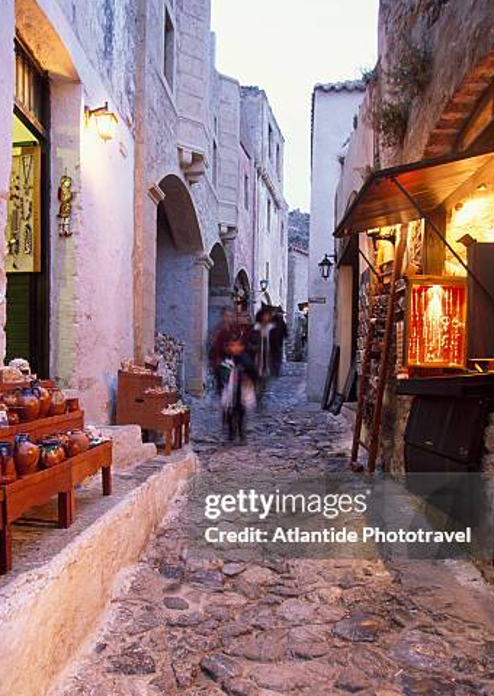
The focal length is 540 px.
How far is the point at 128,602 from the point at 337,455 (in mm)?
4376

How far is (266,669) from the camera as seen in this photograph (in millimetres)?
2382

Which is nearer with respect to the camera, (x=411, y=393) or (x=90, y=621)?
(x=90, y=621)

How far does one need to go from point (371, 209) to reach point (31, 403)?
3.50 m

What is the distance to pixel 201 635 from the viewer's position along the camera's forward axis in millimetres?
2673

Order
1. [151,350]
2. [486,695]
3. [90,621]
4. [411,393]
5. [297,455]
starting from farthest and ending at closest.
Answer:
1. [151,350]
2. [297,455]
3. [411,393]
4. [90,621]
5. [486,695]

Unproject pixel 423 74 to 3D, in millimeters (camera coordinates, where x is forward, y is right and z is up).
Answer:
(5009, 1597, 2472)

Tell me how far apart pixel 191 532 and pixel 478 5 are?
435 centimetres

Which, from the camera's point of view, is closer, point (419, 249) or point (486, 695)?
point (486, 695)

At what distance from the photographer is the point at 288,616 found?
2888mm

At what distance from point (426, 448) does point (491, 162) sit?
208 centimetres

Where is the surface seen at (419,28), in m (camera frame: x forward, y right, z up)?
(5.29, 1.64, 3.05)

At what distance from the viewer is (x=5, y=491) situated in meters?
2.11

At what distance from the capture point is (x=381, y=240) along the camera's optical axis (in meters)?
6.76

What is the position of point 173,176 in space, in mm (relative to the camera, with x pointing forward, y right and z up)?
(10470, -1416, 3293)

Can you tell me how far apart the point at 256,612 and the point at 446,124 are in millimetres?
4004

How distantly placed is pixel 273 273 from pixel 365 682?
27.9 meters

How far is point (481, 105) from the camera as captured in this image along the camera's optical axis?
4267 mm

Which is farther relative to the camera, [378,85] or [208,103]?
[208,103]

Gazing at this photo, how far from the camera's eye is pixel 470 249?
396 centimetres

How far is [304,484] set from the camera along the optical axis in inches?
216

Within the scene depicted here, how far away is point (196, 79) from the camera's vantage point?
11.1 metres

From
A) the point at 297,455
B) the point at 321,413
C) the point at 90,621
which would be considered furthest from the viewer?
the point at 321,413
